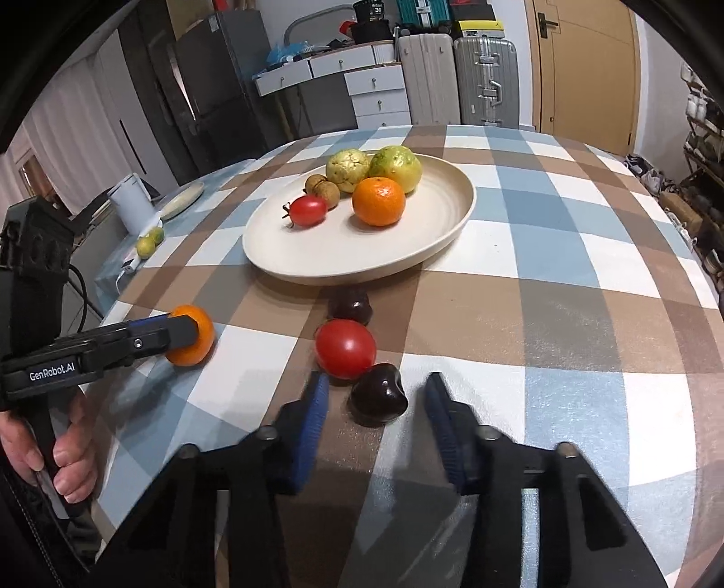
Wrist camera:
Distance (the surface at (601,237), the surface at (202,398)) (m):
0.349
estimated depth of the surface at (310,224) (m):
0.242
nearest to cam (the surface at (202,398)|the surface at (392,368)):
surface at (392,368)
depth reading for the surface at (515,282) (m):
0.171
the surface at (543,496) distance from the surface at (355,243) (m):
0.209
